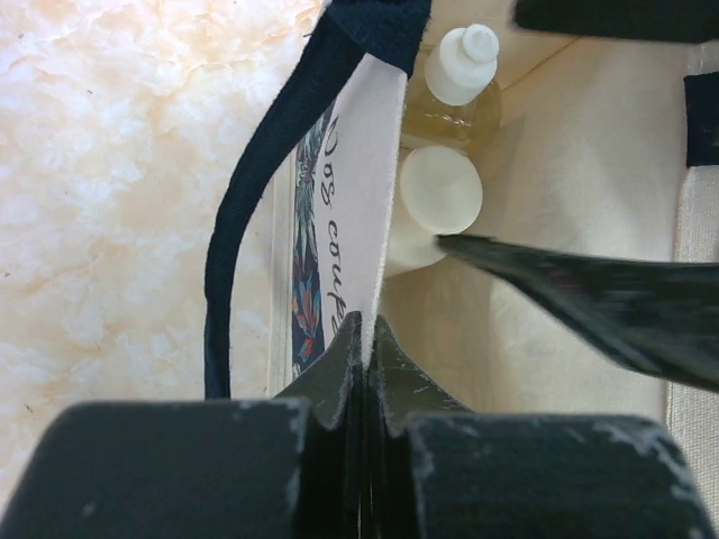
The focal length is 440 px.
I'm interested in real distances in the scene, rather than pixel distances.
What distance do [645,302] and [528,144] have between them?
158mm

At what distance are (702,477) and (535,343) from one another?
3.11 inches

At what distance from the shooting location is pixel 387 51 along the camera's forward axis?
0.362ft

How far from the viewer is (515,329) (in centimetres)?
22.0

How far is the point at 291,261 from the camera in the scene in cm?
34.1

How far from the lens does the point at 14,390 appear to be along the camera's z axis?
0.946 ft

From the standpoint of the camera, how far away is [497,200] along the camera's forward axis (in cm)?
23.7

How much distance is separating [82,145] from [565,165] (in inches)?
12.71

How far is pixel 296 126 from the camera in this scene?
13.7 centimetres

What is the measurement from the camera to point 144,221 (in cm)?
32.2

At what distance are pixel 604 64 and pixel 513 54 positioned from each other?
49 millimetres

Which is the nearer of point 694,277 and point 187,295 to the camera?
point 694,277

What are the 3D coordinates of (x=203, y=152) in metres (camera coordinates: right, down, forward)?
(-0.125, -0.092, 0.339)

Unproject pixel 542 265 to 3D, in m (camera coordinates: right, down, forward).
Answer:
(0.046, -0.001, 0.115)

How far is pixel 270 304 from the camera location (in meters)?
0.34

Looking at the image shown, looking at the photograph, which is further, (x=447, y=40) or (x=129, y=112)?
(x=129, y=112)

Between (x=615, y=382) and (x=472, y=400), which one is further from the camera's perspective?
(x=472, y=400)
